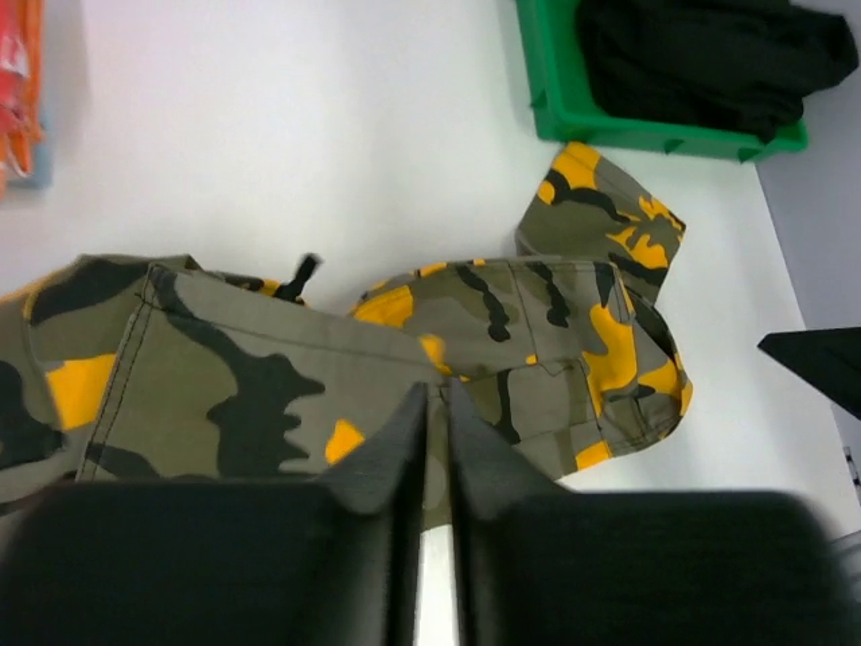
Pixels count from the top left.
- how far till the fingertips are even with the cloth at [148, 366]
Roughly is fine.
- I'd say 0.09 meters.
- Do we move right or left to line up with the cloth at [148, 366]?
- Left!
